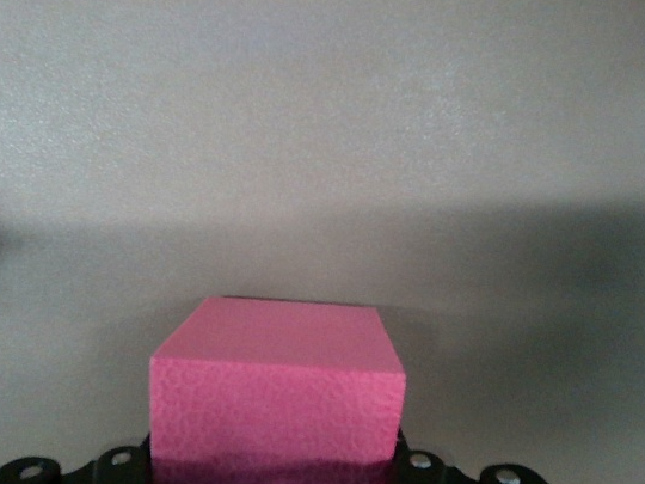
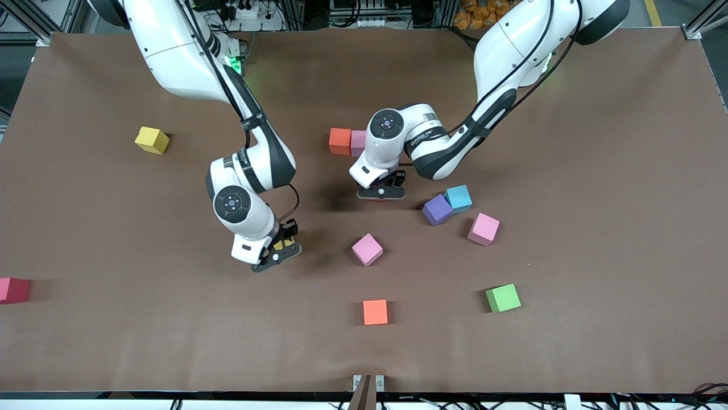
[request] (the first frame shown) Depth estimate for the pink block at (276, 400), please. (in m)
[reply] 0.105
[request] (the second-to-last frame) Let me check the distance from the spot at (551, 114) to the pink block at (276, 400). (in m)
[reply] 0.136
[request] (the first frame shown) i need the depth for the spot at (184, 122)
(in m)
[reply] 0.159
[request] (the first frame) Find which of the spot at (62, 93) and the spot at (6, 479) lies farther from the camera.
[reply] spot at (62, 93)
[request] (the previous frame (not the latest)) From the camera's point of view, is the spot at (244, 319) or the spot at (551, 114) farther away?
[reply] spot at (551, 114)
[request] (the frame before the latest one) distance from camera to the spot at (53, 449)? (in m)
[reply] 0.171
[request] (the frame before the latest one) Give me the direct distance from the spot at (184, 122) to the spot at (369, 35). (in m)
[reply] 0.069
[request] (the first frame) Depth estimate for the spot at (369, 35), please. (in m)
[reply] 0.158
